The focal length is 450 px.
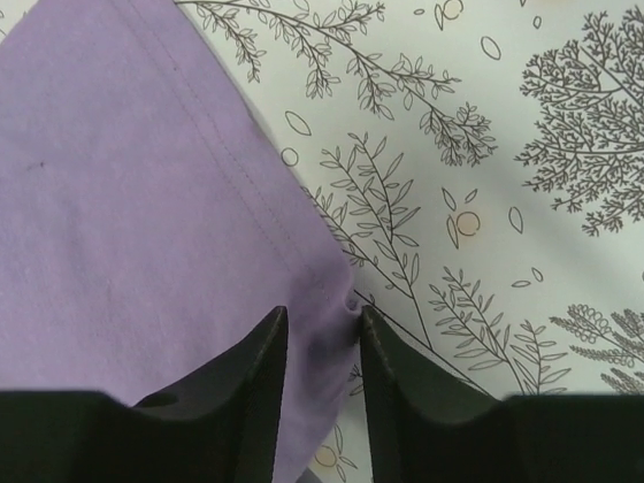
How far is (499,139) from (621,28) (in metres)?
0.042

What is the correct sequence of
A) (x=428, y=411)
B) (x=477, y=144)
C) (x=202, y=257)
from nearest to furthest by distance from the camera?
(x=428, y=411)
(x=477, y=144)
(x=202, y=257)

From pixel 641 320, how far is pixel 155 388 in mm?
162

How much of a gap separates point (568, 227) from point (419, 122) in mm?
55

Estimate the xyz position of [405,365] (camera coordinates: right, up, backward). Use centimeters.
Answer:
(1.7, -2.6, -9.4)

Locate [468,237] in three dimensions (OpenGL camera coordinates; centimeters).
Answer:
(4.6, 0.1, -14.1)

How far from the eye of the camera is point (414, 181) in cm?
14.3

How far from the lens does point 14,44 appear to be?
0.180 metres

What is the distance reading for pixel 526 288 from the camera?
0.450 feet

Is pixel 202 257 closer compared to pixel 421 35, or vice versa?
pixel 421 35

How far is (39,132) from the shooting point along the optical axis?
18.0cm

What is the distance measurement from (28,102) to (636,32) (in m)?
0.210

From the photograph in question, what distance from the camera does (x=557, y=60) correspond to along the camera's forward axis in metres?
0.129

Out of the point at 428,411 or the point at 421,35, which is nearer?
the point at 428,411

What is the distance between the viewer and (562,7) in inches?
5.03

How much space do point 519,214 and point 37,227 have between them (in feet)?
0.581

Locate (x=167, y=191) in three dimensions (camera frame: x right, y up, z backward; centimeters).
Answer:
(-5.6, 1.8, -16.5)

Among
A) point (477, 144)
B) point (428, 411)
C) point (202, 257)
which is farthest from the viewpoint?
point (202, 257)

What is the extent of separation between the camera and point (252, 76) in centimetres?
15.5

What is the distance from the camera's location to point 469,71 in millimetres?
136

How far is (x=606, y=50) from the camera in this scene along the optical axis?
0.413ft

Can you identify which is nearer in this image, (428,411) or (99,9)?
(428,411)
